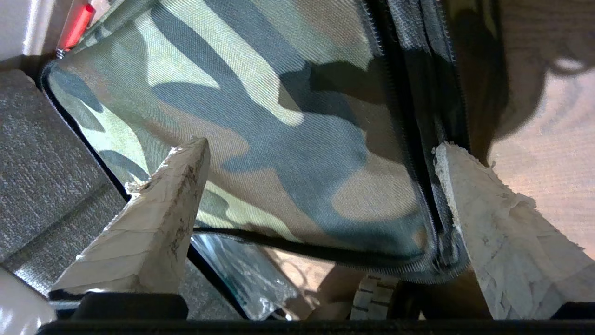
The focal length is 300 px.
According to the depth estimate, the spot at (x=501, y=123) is 11 in from the camera.
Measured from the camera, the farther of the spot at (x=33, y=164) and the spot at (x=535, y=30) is the spot at (x=33, y=164).
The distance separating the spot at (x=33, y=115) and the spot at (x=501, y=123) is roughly 27 in.
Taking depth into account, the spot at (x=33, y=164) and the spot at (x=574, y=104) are 28 in apart.
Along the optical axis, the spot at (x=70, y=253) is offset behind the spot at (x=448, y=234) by 15 in.
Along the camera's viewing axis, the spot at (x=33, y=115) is 20 in out.
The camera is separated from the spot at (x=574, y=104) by 9 in.
